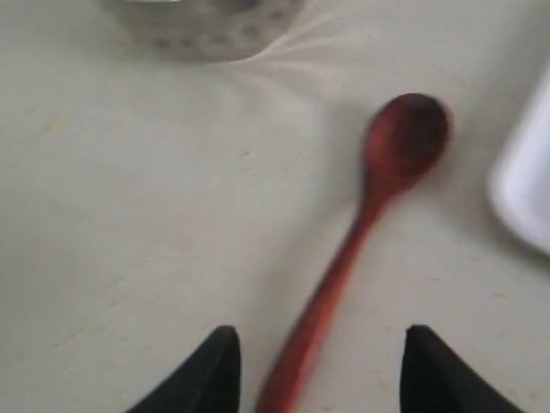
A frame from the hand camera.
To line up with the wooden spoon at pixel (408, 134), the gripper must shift right.
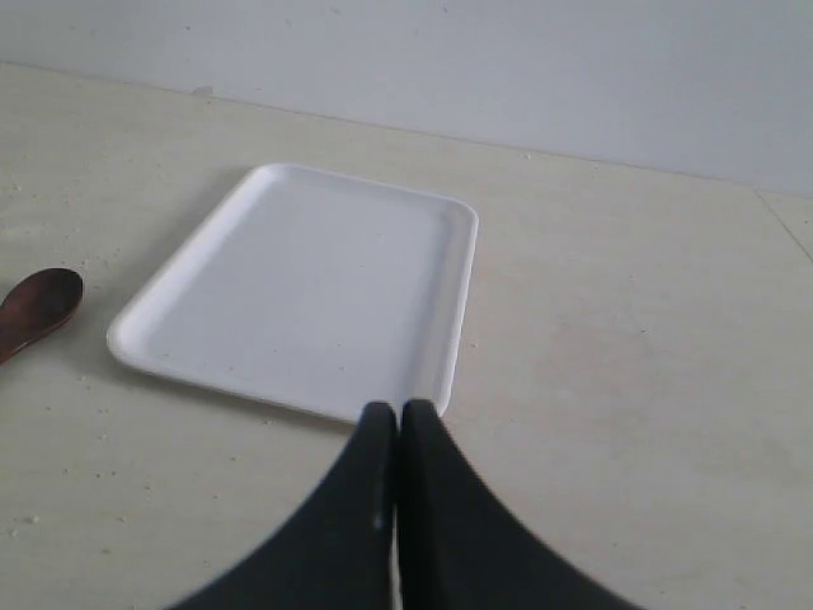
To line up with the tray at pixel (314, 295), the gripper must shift left.
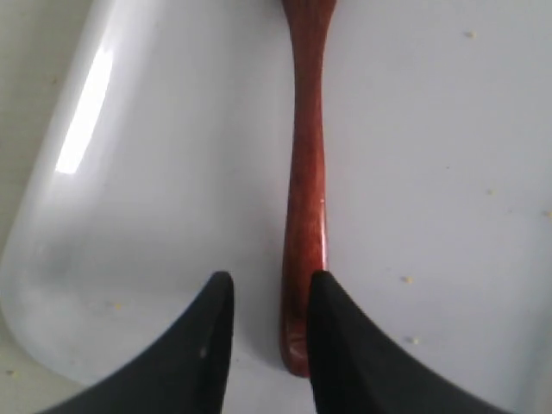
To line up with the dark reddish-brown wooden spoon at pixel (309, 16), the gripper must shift right.
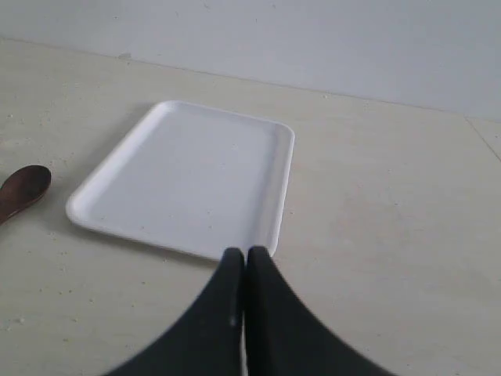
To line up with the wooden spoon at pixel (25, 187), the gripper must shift left.
